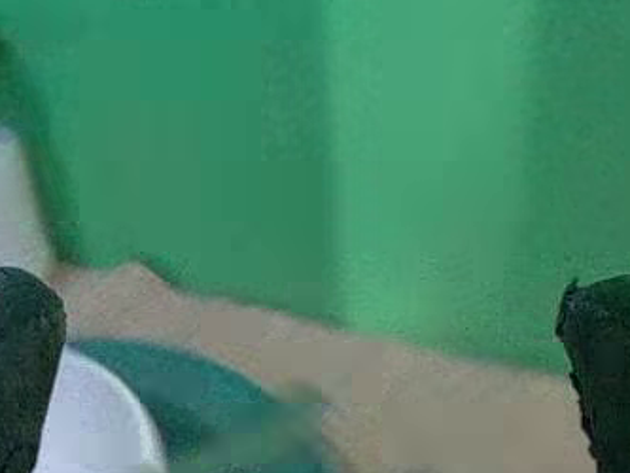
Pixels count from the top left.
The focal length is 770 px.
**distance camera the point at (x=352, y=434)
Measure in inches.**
12.4 in

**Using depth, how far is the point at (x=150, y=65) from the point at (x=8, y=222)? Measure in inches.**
4.4 in

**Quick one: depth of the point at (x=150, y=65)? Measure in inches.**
14.7 in

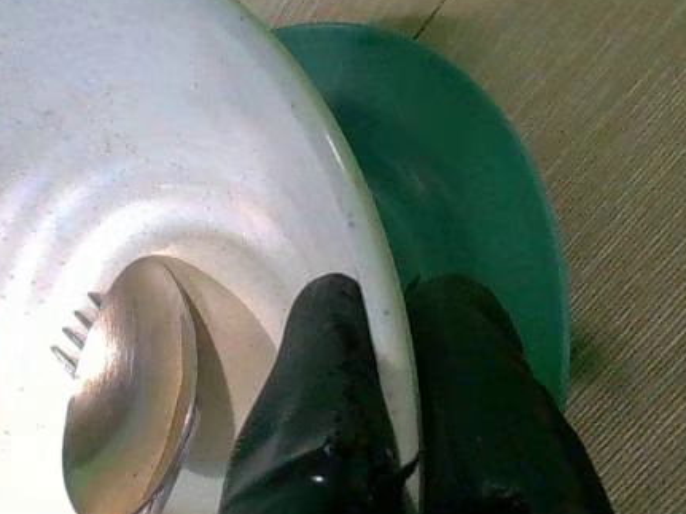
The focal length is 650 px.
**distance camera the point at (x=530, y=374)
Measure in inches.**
2.8 in

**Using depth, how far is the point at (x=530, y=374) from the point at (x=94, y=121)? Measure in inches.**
4.6 in

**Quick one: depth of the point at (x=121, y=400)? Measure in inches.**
5.6 in

